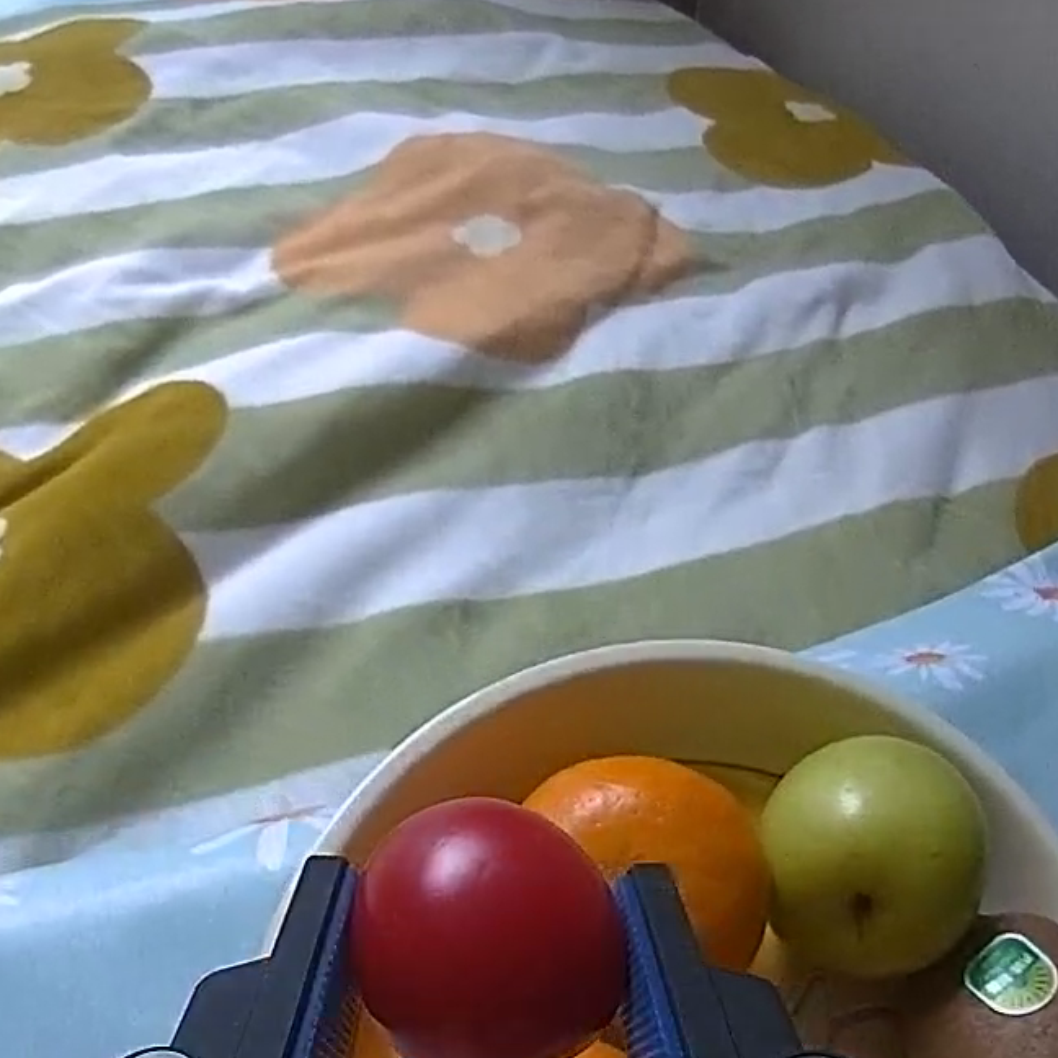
Suppose the planner flips the frame vertically. Which side, right or left, holds the kiwi?

Right.

From the camera's view, to catch the kiwi before it topples sideways into the red fruit seen at (484, 937), put the support on its right or left side?

Left.

Which of the kiwi or the red fruit seen at (484, 937) would a ball rolled straight from the camera at constant speed hit first, if aimed at each in turn?

The red fruit.

If a depth cutoff kept only the closer of the red fruit seen at (484, 937) and the small green fruit seen at (871, 857), would the red fruit seen at (484, 937) be kept?

Yes.

Would a gripper moving from the red fruit seen at (484, 937) to the small green fruit seen at (871, 857) need to go leftward in the frame?

No.

Were the photo printed and hung upside down on a wall, which of the small green fruit seen at (871, 857) or the kiwi would be seen nearer the floor?

The small green fruit.

